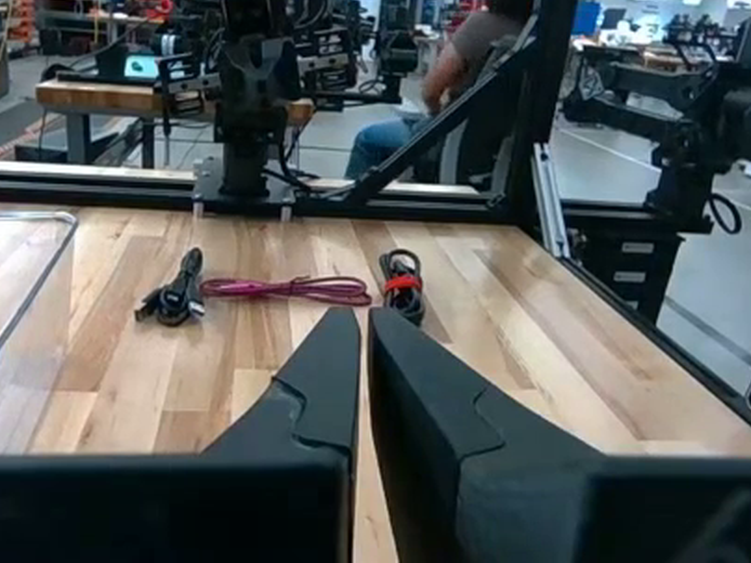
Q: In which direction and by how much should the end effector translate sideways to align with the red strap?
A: right by 6.4 centimetres
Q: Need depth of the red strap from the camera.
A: approximately 53.8 centimetres
